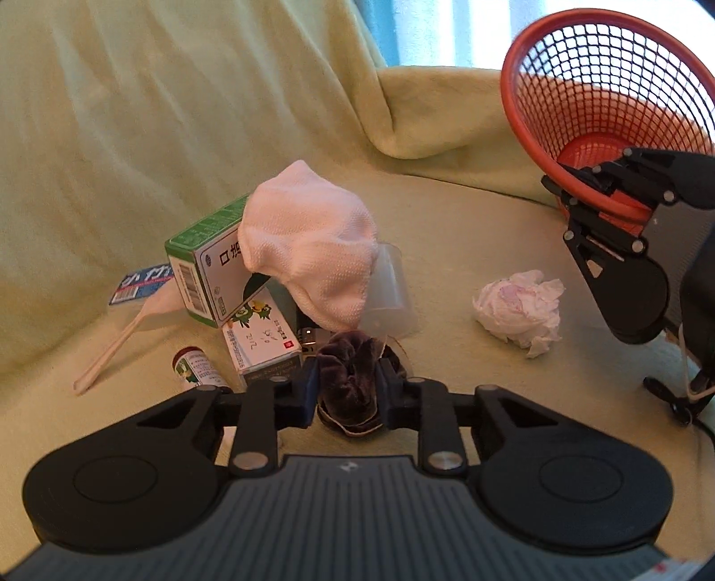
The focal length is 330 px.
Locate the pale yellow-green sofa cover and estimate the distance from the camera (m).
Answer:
(446, 251), 0.297 m

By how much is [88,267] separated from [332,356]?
251 millimetres

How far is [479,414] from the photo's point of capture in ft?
0.28

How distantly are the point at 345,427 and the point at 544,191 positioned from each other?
378 millimetres

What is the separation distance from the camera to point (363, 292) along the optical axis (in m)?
0.18

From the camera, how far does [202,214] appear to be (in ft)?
1.08

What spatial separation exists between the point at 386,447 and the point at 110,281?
0.911 ft

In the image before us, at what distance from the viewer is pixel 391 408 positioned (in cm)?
9.5

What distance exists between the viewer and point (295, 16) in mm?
307

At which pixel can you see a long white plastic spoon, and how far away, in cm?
[121, 343], 19.6 cm

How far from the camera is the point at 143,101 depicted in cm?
22.5

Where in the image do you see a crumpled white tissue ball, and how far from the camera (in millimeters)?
(518, 308), 168 millimeters

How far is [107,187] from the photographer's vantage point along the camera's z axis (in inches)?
8.90

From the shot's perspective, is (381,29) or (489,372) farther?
(381,29)

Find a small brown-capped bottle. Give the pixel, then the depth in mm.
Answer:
(195, 366), 173 mm

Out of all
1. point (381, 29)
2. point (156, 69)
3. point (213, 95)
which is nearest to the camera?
point (156, 69)

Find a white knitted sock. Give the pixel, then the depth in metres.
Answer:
(308, 259), 0.166 metres

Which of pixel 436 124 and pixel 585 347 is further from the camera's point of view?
pixel 436 124

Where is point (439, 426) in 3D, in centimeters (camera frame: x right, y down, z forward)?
(2.1, 3.4, 7.4)

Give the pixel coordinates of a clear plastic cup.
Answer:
(388, 290)

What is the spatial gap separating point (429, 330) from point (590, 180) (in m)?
0.16

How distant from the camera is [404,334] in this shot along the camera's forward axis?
216 mm

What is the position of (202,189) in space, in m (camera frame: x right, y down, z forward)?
(-0.158, -0.101, 0.319)
